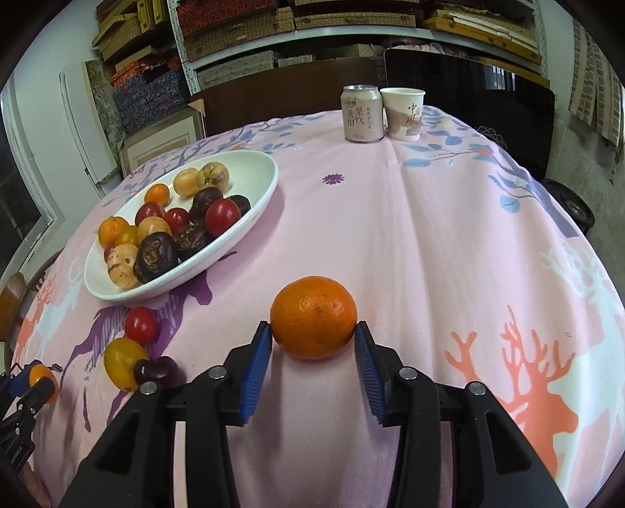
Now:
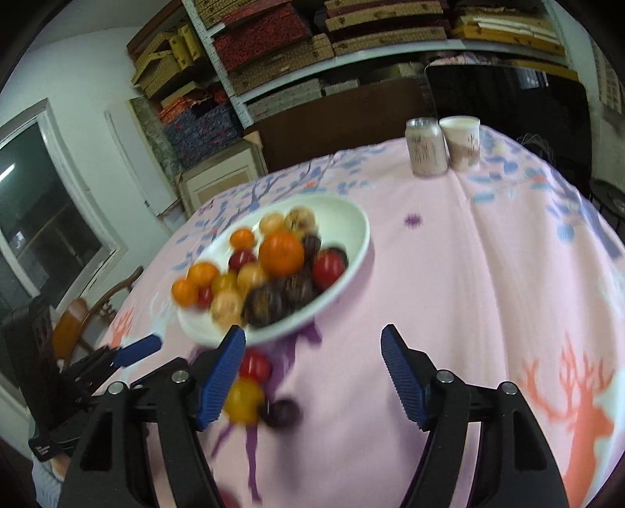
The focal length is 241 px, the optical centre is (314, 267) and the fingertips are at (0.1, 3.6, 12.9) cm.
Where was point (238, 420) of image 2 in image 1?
[120, 383]
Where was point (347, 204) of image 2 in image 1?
[259, 157]
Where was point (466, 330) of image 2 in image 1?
[380, 286]
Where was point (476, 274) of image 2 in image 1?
[397, 230]
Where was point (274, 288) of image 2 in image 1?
[166, 237]
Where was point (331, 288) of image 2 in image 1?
[222, 236]
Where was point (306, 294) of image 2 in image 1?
[198, 243]
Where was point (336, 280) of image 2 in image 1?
[230, 228]
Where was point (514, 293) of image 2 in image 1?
[444, 253]
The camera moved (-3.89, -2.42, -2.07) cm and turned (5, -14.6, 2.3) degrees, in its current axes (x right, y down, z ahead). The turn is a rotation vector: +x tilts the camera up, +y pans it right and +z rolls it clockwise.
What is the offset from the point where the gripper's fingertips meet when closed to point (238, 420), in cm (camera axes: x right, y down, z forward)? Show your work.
Match in image 1: (120, 383)
Lens distortion: too large to triangulate
Depth by eye ~ 15.0 cm
Right of the camera ~ -5.7 cm
Down from the camera ~ 11.6 cm
Offset = (right, down, depth) - fingertips = (-5.7, 11.6, 15.0) - (0.1, 3.6, 12.9) = (-5.8, 8.0, 2.1) cm
Between the fingers? no
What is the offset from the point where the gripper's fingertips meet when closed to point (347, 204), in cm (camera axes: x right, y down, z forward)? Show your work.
Match in image 1: (259, 157)
Lens distortion: too large to triangulate
Depth by eye ~ 30.0 cm
Right of the camera ~ 4.3 cm
Down from the camera ~ -8.0 cm
Offset = (right, down, depth) - fingertips = (4.3, -8.0, 30.0) - (0.1, 3.6, 12.9) = (4.2, -11.6, 17.1) cm
Between the fingers? no
